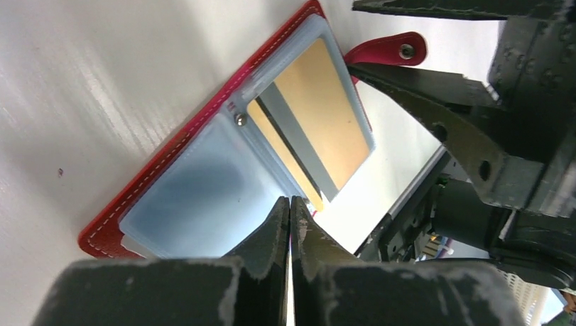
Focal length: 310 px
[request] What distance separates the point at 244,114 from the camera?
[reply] I'd estimate 139 millimeters.
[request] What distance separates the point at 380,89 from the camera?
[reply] I'd estimate 164 millimeters.
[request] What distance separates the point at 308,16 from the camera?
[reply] I'd estimate 159 millimeters.
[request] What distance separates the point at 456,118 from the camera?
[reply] I'd estimate 125 millimeters.
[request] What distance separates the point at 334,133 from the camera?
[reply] I'd estimate 174 millimeters.
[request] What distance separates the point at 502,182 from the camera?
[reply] I'd estimate 101 millimeters.
